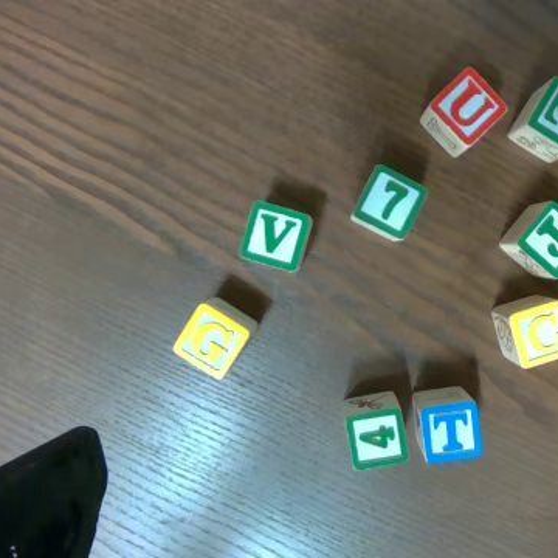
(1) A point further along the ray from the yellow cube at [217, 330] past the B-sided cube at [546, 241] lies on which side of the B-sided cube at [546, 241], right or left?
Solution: right
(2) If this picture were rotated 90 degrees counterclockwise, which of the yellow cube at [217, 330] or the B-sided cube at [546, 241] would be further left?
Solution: the B-sided cube
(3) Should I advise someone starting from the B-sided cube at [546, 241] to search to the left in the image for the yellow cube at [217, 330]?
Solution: yes
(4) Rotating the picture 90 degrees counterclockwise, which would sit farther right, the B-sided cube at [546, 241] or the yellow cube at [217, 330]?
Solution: the yellow cube
